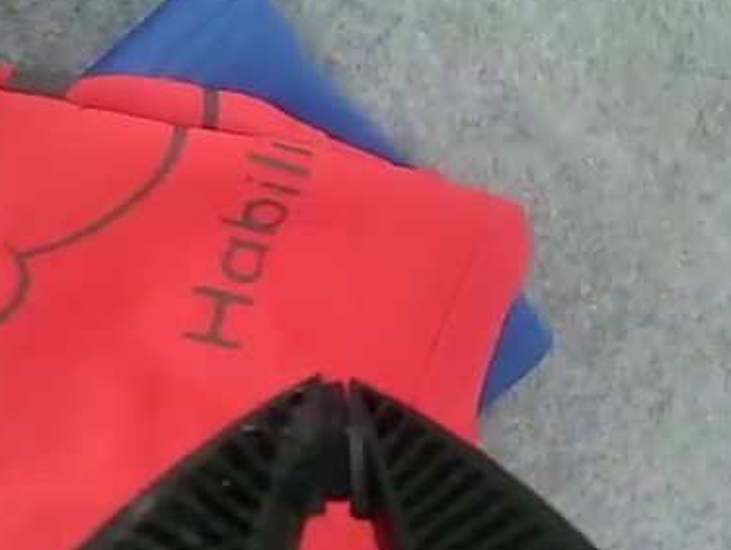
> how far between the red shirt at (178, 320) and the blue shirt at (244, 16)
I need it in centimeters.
Close to 9.0 centimeters.
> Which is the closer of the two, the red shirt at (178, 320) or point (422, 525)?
Point (422, 525) is closer to the camera.
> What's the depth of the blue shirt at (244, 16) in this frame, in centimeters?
The depth is 26.0 centimeters.
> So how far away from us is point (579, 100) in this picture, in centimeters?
About 34.0 centimeters from the camera.
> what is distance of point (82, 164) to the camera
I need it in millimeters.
Maybe 229 millimeters.
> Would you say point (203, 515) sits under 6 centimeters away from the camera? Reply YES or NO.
NO.
